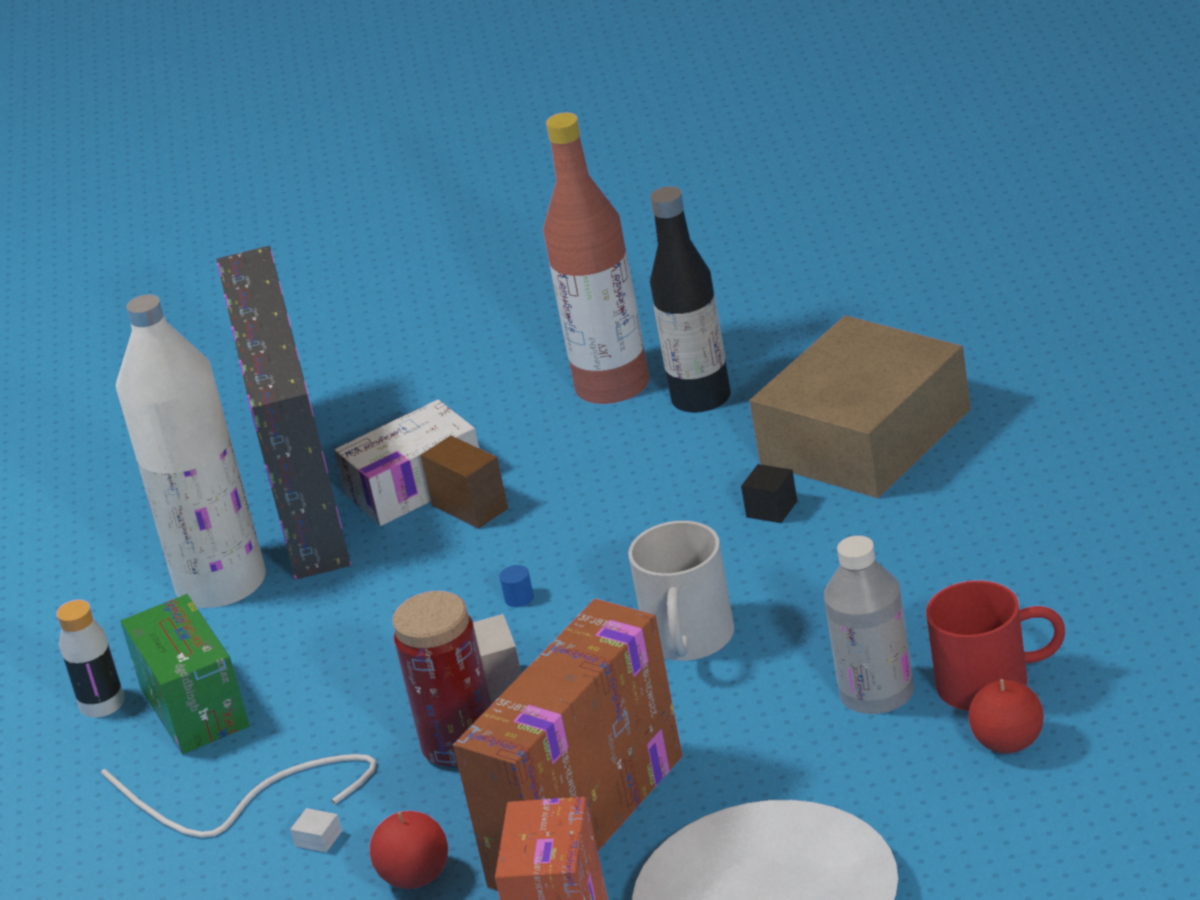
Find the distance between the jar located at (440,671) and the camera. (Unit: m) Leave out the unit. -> 2.83
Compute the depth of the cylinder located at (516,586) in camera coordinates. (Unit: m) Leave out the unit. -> 3.06
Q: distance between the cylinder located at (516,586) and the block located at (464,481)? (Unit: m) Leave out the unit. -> 0.15
